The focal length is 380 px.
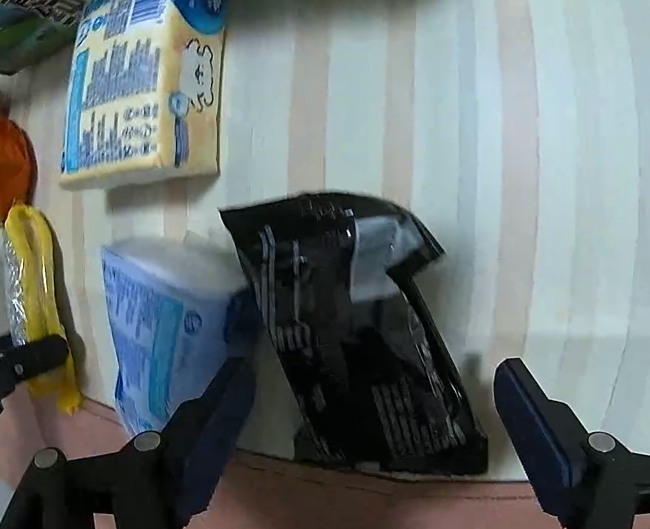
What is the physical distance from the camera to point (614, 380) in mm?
91

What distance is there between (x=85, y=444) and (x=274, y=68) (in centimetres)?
20.0

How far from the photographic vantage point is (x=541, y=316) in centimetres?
9.7

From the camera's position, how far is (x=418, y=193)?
0.339 ft

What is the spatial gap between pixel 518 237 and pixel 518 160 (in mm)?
22

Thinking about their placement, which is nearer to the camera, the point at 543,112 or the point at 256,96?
the point at 543,112

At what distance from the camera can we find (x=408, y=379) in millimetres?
97

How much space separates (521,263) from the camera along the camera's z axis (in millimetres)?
97

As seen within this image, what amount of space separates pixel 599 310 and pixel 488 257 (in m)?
0.038

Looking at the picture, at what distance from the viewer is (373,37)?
0.330ft

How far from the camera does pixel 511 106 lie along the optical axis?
9.2cm

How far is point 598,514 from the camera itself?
43mm

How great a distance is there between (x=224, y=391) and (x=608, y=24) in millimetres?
154

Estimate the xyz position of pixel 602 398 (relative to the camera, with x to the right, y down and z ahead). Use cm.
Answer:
(8.6, 4.3, 9.3)

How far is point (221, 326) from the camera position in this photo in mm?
107

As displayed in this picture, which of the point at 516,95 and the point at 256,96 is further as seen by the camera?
the point at 256,96

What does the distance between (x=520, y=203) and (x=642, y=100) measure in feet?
0.180

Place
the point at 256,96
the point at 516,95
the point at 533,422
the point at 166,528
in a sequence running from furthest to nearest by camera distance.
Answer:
the point at 256,96, the point at 516,95, the point at 533,422, the point at 166,528

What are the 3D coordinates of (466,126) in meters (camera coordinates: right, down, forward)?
(0.039, -0.039, 0.097)

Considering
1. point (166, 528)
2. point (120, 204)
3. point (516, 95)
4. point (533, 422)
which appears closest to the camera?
point (166, 528)

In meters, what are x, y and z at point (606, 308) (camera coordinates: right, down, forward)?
(0.081, 0.013, 0.090)

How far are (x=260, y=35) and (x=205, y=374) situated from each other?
0.357ft

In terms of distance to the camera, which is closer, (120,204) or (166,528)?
(166,528)
